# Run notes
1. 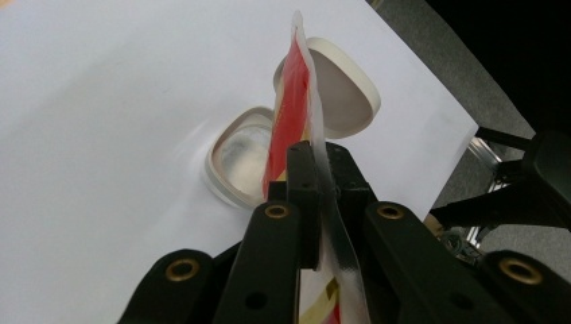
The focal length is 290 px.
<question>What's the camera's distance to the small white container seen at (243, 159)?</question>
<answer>33.0 cm.</answer>
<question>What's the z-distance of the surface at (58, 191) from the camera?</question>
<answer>27.0 cm.</answer>
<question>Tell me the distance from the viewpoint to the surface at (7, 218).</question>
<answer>25.5 cm.</answer>
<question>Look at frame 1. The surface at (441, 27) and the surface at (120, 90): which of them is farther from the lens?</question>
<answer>The surface at (441, 27).</answer>
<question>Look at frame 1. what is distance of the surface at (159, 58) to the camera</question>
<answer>31.5 cm.</answer>
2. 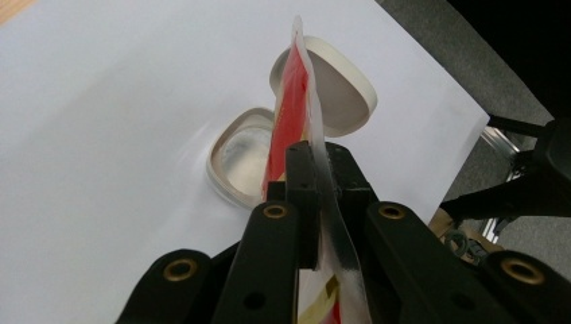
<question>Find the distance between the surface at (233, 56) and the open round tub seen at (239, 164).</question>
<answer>12.7 cm.</answer>
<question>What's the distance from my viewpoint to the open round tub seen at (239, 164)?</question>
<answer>32.8 cm.</answer>
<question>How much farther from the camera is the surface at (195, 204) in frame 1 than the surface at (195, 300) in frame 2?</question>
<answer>25.5 cm.</answer>
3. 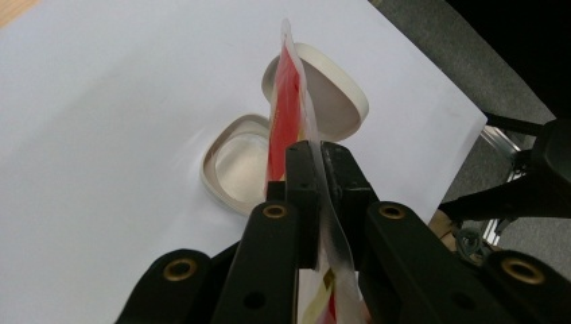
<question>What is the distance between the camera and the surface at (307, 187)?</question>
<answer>8.5 cm.</answer>
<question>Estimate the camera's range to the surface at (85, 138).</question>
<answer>29.1 cm.</answer>
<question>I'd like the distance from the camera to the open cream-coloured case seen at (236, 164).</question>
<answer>32.9 cm.</answer>
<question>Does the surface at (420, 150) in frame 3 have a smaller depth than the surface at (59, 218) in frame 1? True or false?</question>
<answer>False.</answer>
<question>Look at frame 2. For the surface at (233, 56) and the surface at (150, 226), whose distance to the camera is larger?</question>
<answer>The surface at (233, 56).</answer>
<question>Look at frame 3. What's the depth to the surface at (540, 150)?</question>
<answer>35.4 cm.</answer>
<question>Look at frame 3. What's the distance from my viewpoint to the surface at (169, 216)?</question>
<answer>30.3 cm.</answer>
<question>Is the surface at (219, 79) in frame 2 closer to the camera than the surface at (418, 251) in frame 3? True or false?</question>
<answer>False.</answer>
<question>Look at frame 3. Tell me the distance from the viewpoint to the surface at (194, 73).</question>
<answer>33.0 cm.</answer>
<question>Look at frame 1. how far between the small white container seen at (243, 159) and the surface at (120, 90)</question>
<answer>14.4 cm.</answer>
